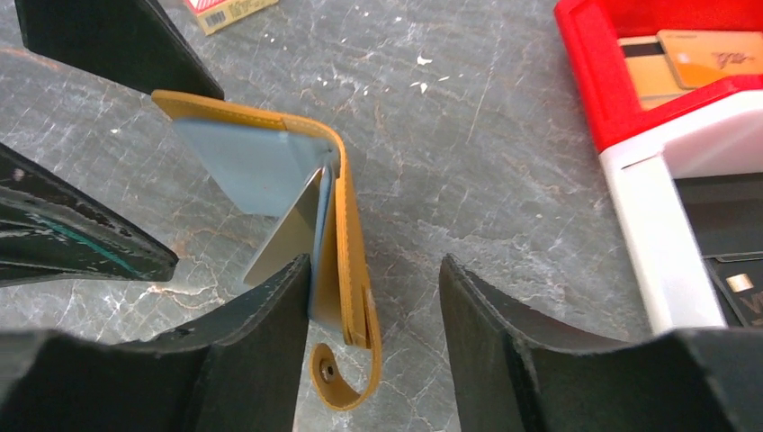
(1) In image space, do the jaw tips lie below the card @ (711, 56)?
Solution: yes
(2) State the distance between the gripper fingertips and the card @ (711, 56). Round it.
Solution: approx. 31 centimetres
